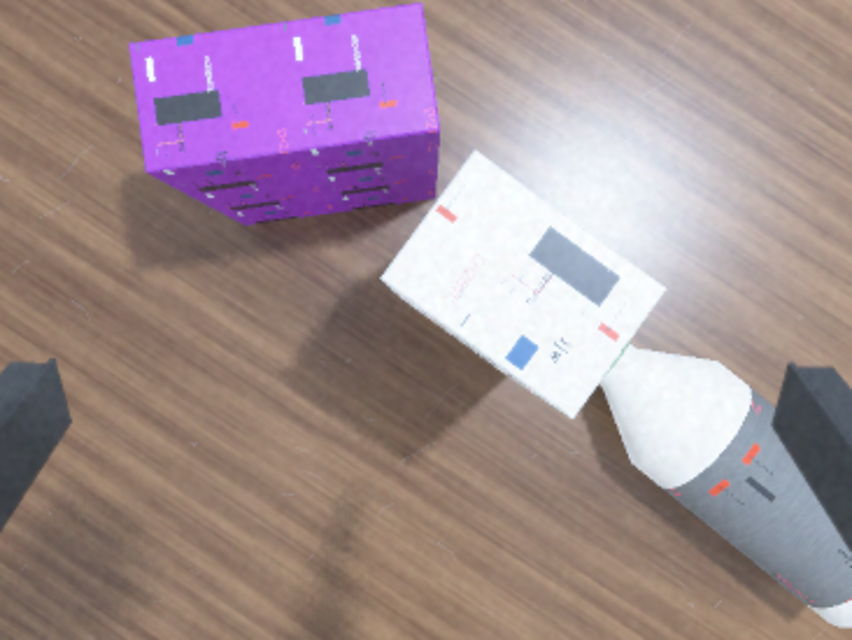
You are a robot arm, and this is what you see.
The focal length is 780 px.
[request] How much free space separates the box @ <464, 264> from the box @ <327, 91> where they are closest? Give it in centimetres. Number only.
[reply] 1.8
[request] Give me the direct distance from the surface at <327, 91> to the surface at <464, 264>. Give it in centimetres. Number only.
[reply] 8.9
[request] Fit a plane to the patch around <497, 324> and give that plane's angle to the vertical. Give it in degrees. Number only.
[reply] 90
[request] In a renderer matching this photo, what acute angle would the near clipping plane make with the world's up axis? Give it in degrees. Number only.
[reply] 90
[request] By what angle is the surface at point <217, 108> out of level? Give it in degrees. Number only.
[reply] 0
